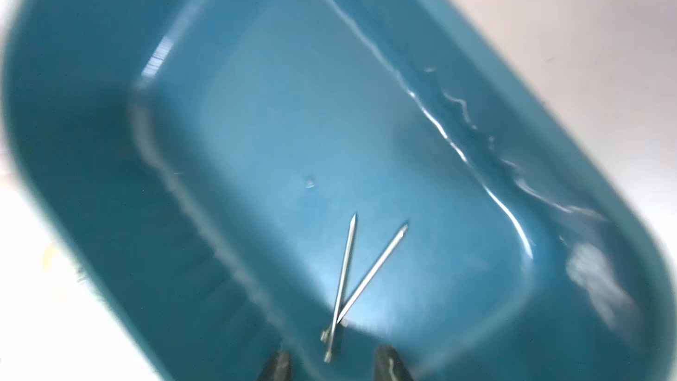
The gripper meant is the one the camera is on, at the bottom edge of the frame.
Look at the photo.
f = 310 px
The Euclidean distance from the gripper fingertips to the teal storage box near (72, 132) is 162 mm.
